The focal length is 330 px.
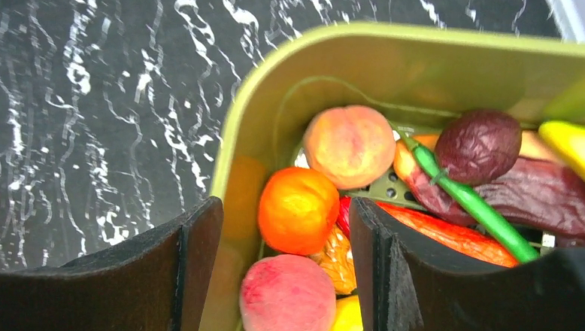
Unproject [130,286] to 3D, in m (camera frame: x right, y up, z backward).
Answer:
(-0.034, -0.025, -0.069)

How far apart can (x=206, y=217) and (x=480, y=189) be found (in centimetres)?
23.8

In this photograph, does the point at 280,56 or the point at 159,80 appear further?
the point at 159,80

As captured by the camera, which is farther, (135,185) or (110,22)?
(110,22)

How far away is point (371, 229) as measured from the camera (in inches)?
4.17

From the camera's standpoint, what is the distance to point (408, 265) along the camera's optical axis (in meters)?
0.07

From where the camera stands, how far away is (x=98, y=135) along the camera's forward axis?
394 mm

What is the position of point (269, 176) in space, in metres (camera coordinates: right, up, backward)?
(-0.019, -0.009, -0.275)

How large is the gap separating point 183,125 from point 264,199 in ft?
0.59

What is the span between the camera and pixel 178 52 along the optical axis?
39.1cm

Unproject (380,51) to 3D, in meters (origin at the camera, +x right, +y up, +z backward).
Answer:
(0.055, 0.071, -0.200)

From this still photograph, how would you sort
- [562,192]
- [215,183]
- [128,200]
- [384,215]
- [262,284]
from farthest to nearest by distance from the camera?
[128,200], [562,192], [262,284], [215,183], [384,215]

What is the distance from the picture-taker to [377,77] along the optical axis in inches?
9.31

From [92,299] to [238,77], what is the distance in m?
0.34

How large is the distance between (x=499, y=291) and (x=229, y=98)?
0.36 meters

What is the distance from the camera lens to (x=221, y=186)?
18.7cm

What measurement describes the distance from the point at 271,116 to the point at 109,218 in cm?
26.6

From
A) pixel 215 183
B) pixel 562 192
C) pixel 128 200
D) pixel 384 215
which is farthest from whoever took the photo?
pixel 128 200

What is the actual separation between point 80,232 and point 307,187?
29.8 cm

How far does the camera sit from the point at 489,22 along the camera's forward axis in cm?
33.8

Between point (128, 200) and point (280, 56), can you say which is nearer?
point (280, 56)

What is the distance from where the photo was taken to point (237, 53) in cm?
37.9

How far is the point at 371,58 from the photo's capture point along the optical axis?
0.21m
